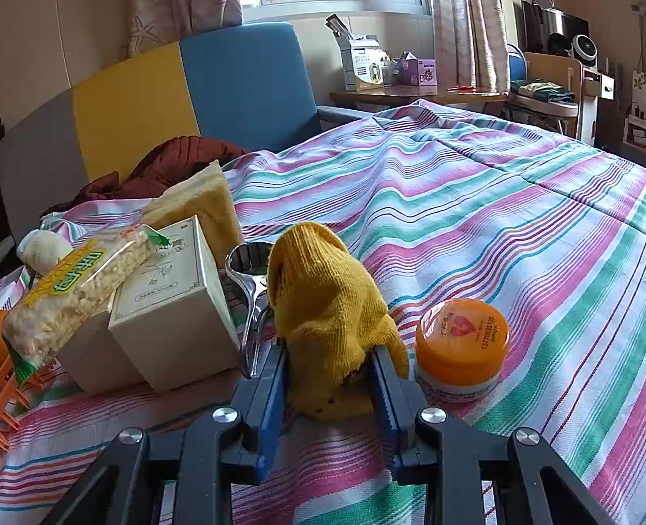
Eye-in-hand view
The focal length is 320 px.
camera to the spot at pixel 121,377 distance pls 14.0 centimetres
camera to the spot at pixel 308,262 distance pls 12.0 centimetres
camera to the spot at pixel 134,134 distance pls 75.7 centimetres
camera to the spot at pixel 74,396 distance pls 13.8 centimetres
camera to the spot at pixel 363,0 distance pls 110.8 centimetres
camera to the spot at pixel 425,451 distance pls 6.6 centimetres
